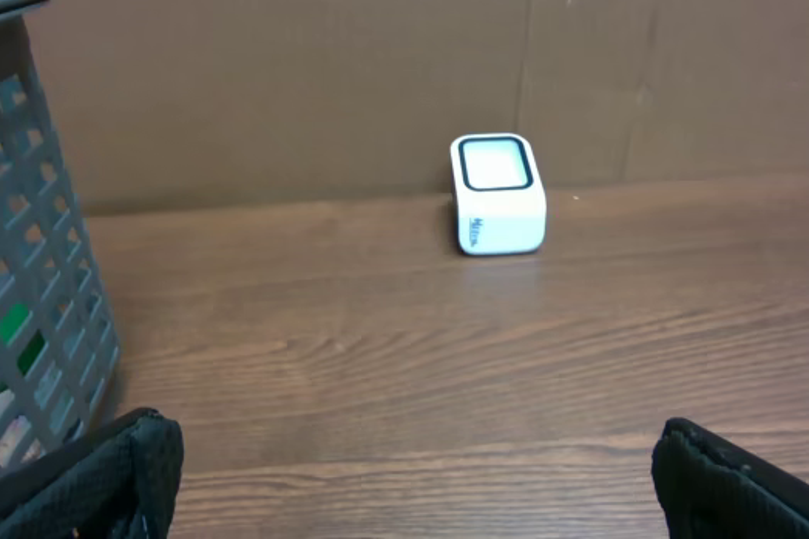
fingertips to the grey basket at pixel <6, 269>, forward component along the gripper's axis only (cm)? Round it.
15 cm
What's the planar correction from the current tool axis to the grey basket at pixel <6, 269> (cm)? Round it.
left: 20 cm, then down: 4 cm
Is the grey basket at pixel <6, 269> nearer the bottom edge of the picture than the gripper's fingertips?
no
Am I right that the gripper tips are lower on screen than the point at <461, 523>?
no
